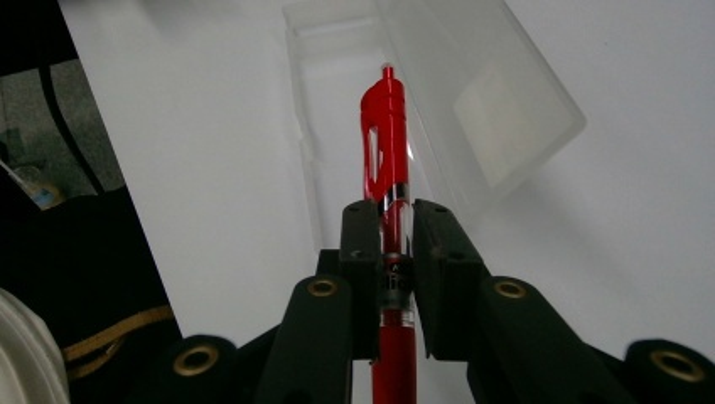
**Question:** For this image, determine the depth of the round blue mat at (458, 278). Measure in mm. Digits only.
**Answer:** not in the image

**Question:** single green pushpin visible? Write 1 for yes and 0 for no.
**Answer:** 0

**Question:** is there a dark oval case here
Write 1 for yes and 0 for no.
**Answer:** 0

**Question:** Point to a red pen.
**Answer:** (388, 159)

**Question:** what is distance of the open case at (338, 101) to the camera
Measure in mm. Digits only.
**Answer:** 253

